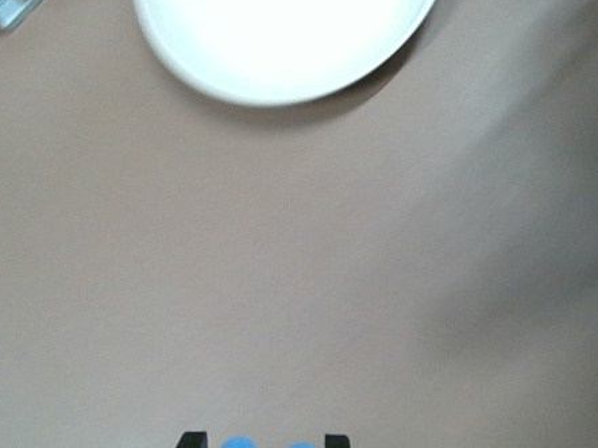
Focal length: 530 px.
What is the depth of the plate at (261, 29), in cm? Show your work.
Physical span ≈ 17.3 cm
Edge pixels: (142, 29), (416, 29)
Apparent span = 416 - 142 = 274 px
Distance = focal length * physical span / apparent span = 530 * 17.3 / 274 = 33.5 cm
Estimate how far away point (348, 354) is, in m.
0.318
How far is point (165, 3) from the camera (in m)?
0.344
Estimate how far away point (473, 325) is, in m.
0.304
